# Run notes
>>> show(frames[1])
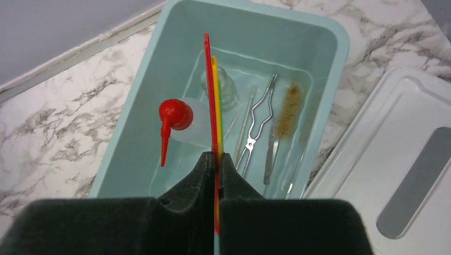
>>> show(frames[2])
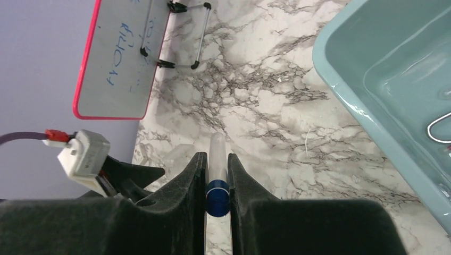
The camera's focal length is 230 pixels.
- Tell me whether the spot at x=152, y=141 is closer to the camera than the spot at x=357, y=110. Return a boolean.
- false
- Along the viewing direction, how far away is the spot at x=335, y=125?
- approx. 12.8 inches
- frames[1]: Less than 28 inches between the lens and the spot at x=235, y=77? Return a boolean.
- true
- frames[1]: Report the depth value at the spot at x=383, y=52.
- approx. 14.0 inches
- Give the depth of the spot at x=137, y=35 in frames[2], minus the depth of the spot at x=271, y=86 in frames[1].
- 3.9 inches
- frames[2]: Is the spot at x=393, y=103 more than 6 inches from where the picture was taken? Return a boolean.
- true
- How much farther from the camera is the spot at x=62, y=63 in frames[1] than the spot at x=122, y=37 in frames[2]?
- 2.5 inches
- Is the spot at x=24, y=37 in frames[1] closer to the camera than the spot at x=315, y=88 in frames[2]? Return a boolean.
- false
